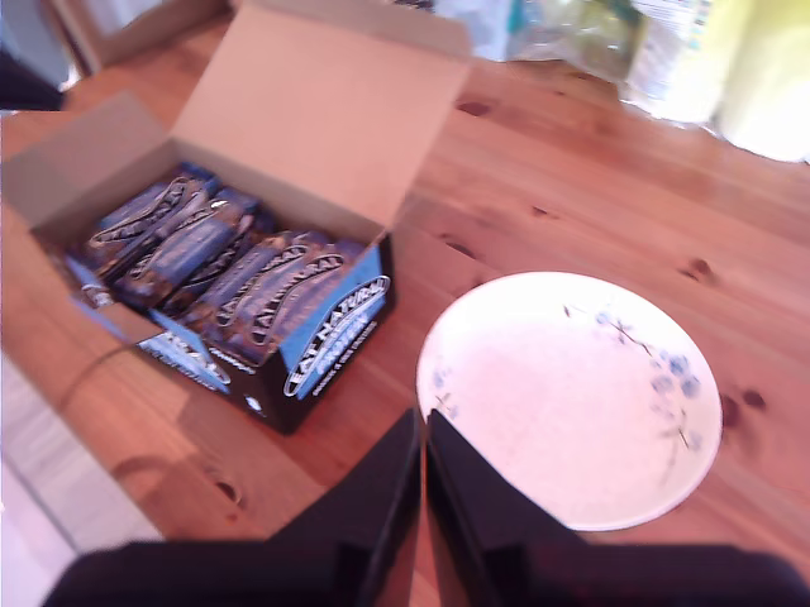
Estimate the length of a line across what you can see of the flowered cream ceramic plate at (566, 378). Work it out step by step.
Physical size ≈ 19.3 cm
Edge pixels: (462, 298), (696, 485)
Apparent size = √((696 - 462)² + (485 - 298)²) = 300 px
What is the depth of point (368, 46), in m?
0.45
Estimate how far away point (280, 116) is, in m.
0.47
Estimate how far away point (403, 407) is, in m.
0.41
